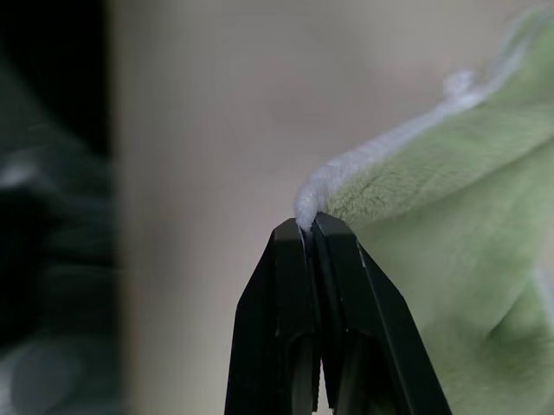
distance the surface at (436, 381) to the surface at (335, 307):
2.0 centimetres.
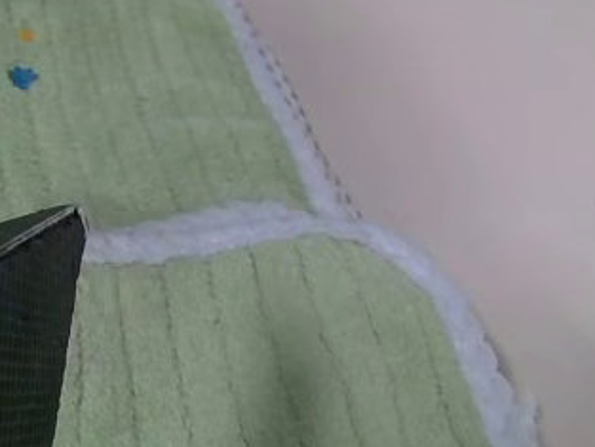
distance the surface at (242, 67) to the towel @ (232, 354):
12.6 centimetres.
